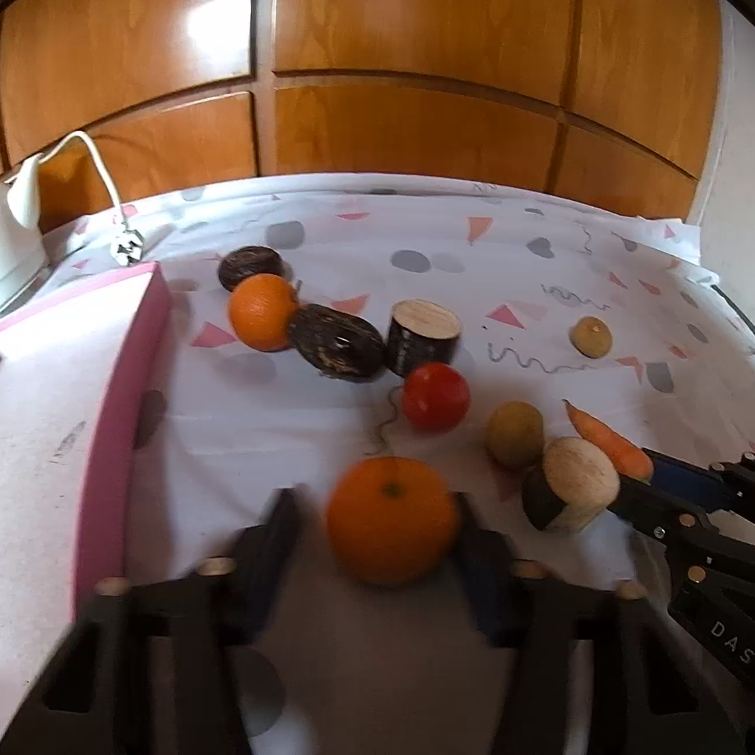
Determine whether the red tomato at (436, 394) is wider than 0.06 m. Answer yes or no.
no
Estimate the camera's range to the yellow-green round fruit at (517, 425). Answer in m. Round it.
0.13 m
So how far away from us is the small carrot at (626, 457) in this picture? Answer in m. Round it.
0.13 m
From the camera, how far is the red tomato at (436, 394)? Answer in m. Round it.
0.14 m
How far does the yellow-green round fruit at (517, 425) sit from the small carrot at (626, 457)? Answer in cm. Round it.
6 cm
